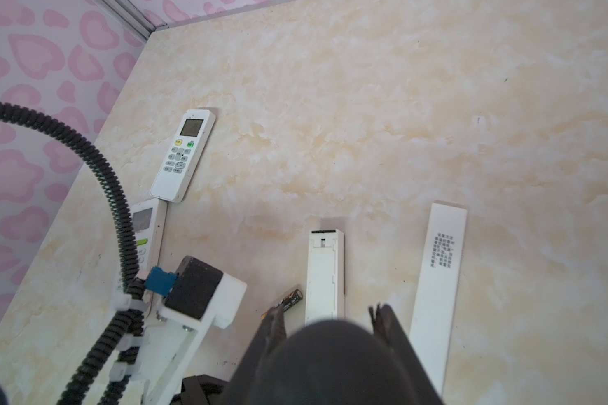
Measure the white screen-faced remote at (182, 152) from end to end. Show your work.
True size ~ 13.0 cm
Endpoints: (163, 199), (202, 109)
Size in pixels = sqrt((202 - 163)**2 + (199 - 109)**2) = 98 px
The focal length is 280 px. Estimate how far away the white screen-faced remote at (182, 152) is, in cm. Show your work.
Depth = focal length * true size / size in pixels = 280 * 13.0 / 98 = 37.1 cm
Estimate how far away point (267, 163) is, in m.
0.34
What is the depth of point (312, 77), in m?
0.37
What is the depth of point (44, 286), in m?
0.42
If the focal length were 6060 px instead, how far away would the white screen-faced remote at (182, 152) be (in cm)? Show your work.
Depth = focal length * true size / size in pixels = 6060 * 13.0 / 98 = 803.9 cm
